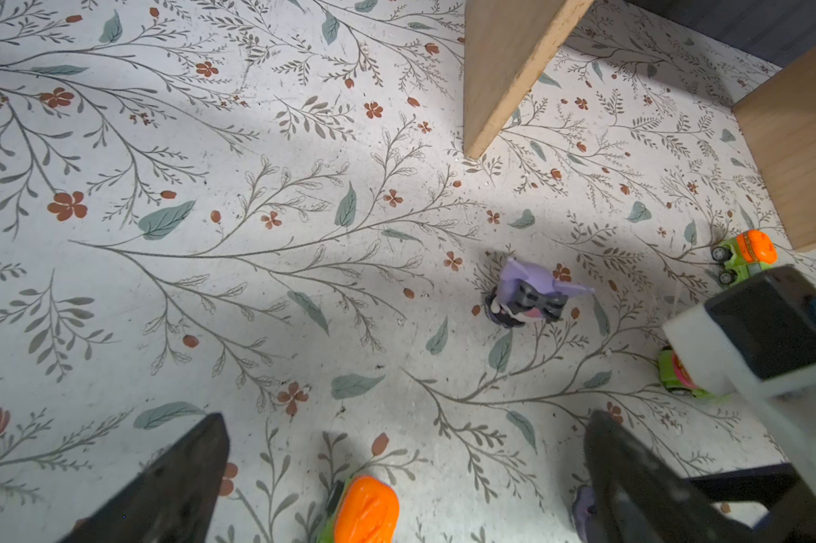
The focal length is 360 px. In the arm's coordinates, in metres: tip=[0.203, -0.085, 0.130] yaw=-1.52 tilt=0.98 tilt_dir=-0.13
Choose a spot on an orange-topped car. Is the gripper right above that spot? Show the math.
Orange-topped car: pixel (364, 512)
Where the gripper would land: (343, 436)
Error right in the picture ≈ 0.007 m
Error up in the picture ≈ -0.028 m
Picture right, in the arm's axes = (cos(yaw), sin(yaw)) = (cos(-1.52), sin(-1.52)) = (0.051, -0.999)
Picture up, in the arm's axes = (-sin(yaw), cos(yaw)) = (0.999, 0.051)
Move = error right × picture right + error up × picture up = 0.007 × (0.051, -0.999) + (-0.028) × (0.999, 0.051) = (-0.028, -0.008) m
Target = tip + move = (0.203, -0.085) + (-0.028, -0.008) = (0.175, -0.093) m
Length of the move = √((-0.028)² + (-0.008)²) = 0.029 m
Lined up (within 0.02 m)? 0.029 ≥ 0.02, so no
